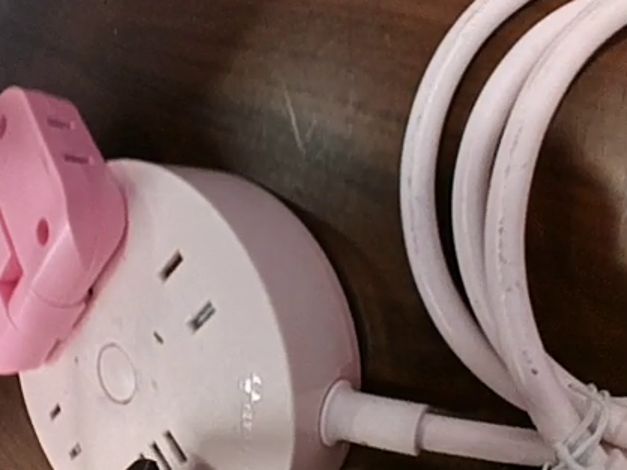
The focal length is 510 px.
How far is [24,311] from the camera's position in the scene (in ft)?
0.342

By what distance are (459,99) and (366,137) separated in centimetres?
2.3

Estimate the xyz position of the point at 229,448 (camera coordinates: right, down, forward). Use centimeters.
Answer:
(-1.7, 4.2, 9.4)

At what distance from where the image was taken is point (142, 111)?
147mm

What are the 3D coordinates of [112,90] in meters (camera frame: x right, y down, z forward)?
(-0.067, -0.047, 0.155)

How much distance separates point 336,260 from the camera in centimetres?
11.5

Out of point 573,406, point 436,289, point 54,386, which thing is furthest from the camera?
point 54,386

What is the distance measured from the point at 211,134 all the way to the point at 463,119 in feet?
0.221

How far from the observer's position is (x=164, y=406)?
101mm

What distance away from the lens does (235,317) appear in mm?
92

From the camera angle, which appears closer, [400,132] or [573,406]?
[573,406]

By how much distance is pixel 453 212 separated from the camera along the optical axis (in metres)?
0.094

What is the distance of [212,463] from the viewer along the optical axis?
0.313 ft

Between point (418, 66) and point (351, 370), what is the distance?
2.63 inches

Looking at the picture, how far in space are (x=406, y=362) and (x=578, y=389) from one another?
39 mm

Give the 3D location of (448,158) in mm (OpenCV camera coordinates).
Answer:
(28, -16, 101)

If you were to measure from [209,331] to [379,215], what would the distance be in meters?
0.044

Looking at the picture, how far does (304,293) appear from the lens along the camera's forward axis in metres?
0.097

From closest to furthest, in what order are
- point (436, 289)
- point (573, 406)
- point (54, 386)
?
1. point (573, 406)
2. point (436, 289)
3. point (54, 386)

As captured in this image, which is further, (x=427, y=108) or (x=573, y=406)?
(x=427, y=108)

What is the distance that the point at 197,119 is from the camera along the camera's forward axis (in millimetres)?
136

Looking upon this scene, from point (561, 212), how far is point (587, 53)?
0.102 ft
